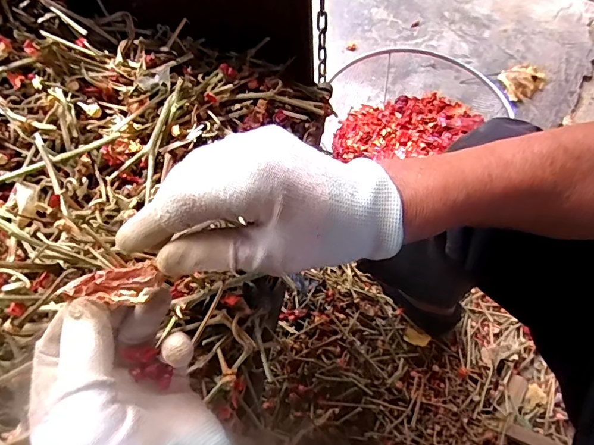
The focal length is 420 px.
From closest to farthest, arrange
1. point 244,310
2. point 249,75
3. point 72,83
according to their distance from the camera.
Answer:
1. point 244,310
2. point 72,83
3. point 249,75

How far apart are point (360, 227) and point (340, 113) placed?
2.544 feet

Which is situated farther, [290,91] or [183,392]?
[290,91]

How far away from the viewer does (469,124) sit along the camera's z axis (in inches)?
33.85

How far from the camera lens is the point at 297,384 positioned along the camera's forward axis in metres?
0.634

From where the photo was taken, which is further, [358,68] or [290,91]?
[358,68]

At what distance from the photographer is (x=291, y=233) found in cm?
21.4

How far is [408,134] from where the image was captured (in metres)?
0.854

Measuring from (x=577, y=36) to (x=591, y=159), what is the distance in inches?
38.71

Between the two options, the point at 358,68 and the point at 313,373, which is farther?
the point at 358,68

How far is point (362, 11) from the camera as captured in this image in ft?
3.588

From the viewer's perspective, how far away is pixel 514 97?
3.126ft

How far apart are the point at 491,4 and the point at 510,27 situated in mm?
96

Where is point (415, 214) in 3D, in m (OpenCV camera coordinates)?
(0.071, -0.005, 0.249)

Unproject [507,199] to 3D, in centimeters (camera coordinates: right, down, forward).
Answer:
(13.5, -1.5, 26.7)

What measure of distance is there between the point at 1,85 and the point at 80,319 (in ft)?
0.953

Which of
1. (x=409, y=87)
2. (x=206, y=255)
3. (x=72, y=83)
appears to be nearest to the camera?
(x=206, y=255)

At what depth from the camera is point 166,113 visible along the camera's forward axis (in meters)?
0.380

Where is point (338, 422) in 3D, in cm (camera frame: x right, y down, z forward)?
(6.2, 29.8, 62.1)

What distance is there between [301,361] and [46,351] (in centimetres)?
47.5

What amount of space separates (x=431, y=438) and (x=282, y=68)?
602 mm

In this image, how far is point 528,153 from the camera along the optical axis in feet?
0.906

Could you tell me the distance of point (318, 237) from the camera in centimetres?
22.1
